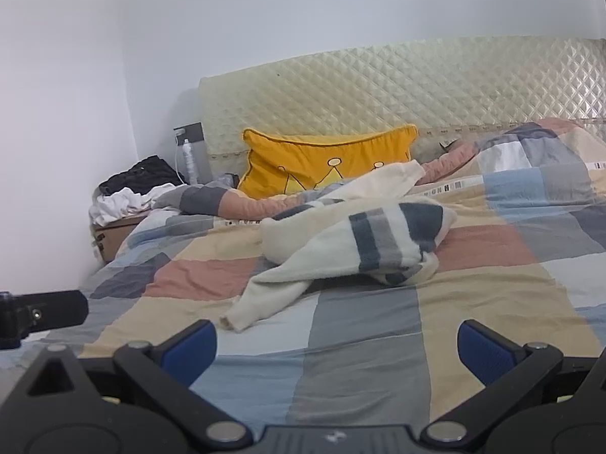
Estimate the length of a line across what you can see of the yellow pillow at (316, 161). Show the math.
True size ≈ 61.2 cm
Edges: (249, 163), (409, 159)
Size in the image = √((409 − 249)² + (163 − 159)²) = 160 px
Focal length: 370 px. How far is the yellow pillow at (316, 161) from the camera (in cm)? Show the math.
Distance from the camera = focal length × true size ÷ size in the image = 370 × 61.2 ÷ 160 = 141.5 cm
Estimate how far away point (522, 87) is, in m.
1.310
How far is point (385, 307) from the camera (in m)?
0.573
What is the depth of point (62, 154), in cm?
126.7
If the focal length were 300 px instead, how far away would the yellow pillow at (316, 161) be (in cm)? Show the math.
Distance from the camera = focal length × true size ÷ size in the image = 300 × 61.2 ÷ 160 = 114.8 cm
